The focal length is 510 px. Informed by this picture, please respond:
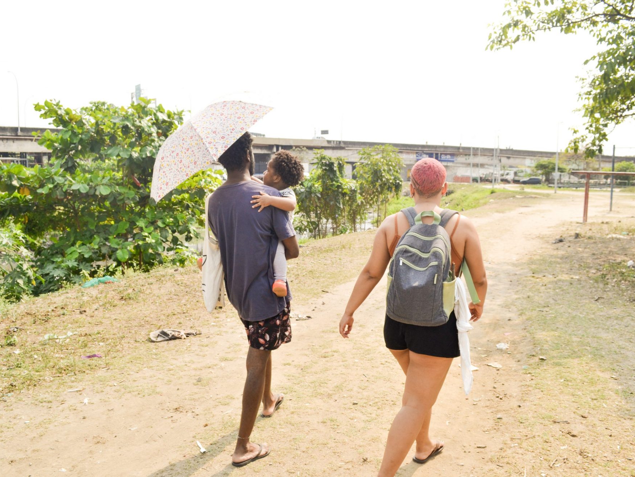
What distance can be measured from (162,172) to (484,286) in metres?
1.82

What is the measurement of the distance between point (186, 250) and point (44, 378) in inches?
185

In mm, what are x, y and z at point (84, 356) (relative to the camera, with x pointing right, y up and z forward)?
(-2056, -1035, 4509)

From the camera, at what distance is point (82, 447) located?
3.13 meters

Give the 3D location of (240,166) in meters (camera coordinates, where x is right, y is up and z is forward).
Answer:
(-0.43, 0.39, 2.80)

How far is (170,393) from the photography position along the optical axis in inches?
152

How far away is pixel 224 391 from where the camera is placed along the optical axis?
3889 mm

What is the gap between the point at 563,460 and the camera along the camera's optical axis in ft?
9.33

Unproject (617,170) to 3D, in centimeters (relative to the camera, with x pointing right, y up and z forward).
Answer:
(2600, 589, 4368)

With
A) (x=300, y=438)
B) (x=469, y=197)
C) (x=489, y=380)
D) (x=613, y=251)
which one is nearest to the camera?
(x=300, y=438)

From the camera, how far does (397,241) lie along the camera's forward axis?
2512 mm

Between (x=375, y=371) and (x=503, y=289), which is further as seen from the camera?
(x=503, y=289)

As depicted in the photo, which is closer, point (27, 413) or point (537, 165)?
point (27, 413)

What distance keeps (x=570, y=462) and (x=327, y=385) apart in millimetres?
1794

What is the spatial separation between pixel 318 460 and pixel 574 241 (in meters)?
9.35

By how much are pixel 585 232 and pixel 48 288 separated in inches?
430

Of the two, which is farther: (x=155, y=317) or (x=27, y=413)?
(x=155, y=317)

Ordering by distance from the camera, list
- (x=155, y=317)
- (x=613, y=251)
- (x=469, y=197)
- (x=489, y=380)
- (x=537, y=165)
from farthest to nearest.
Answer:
(x=537, y=165) > (x=469, y=197) > (x=613, y=251) > (x=155, y=317) > (x=489, y=380)

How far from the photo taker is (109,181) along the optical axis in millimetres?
7986

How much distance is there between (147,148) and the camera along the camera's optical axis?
7955mm

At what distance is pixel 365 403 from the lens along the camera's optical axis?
3.69m

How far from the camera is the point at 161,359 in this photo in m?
4.52

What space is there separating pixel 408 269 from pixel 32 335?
4.20 m
